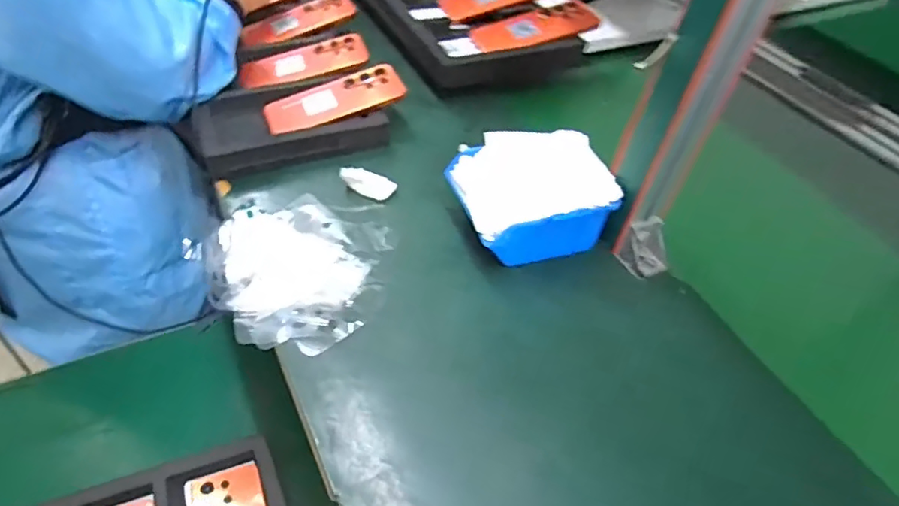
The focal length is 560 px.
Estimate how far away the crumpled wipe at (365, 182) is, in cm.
62.8
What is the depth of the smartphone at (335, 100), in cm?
69.7
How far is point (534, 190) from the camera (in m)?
0.532
